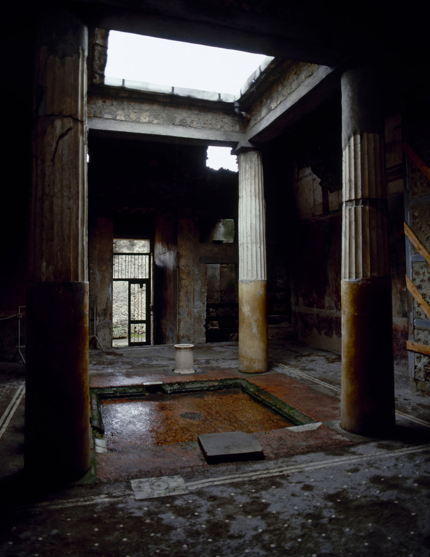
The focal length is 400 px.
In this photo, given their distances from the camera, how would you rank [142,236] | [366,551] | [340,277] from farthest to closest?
[142,236]
[340,277]
[366,551]

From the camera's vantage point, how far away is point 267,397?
5.68m

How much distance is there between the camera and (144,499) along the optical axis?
2.86m

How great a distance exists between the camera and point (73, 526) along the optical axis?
2.52m

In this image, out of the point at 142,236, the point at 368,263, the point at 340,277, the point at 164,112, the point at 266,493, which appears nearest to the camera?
the point at 266,493

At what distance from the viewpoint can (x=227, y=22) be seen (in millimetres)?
3979

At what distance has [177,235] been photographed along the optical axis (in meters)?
10.7

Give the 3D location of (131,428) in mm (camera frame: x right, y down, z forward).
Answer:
(-1014, 1824, 4809)

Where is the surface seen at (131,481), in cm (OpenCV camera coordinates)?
(-66, 161, 313)

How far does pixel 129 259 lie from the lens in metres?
18.7

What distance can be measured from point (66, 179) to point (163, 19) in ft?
6.62

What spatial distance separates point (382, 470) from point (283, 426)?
1.64 meters

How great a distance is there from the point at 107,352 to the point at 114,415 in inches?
157

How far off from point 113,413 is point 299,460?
2.83m

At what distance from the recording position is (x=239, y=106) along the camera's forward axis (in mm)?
7473

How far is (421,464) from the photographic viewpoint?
3389 mm

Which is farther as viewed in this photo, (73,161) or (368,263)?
(368,263)

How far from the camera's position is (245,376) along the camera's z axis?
6.88m

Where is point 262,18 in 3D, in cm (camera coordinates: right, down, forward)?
(48, -263, 400)

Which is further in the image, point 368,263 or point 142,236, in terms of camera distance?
point 142,236

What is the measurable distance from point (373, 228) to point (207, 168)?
24.4 feet

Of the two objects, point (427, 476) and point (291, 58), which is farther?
point (291, 58)

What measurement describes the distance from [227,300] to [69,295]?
34.4ft
